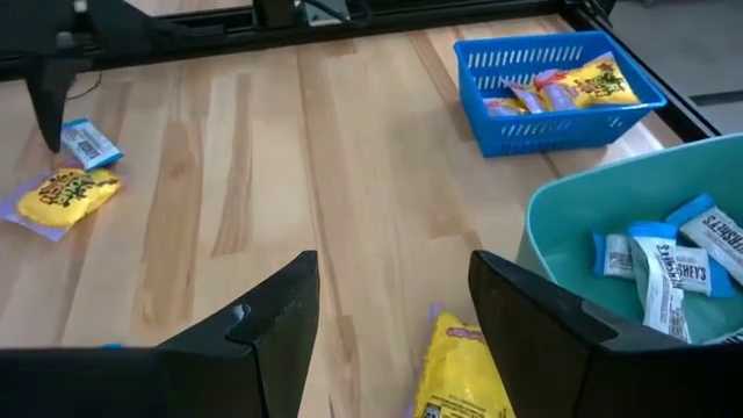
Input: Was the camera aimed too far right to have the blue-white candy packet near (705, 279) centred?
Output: no
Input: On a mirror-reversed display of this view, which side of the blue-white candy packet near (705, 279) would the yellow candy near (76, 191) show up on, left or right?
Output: right
